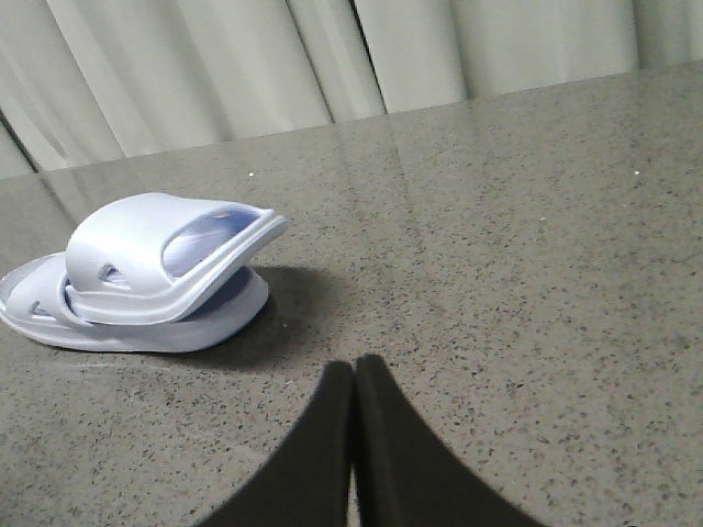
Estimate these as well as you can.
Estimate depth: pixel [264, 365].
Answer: It's 32.0 centimetres away.
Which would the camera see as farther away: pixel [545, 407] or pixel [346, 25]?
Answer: Probably pixel [346, 25].
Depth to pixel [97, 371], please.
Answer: The camera is 36.8 centimetres from pixel [97, 371].
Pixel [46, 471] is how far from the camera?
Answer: Maybe 30.0 centimetres.
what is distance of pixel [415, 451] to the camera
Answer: Roughly 7.7 centimetres.
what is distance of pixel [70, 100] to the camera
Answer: Depth: 80.7 centimetres.
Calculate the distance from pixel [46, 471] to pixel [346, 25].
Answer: Approximately 50.1 centimetres.
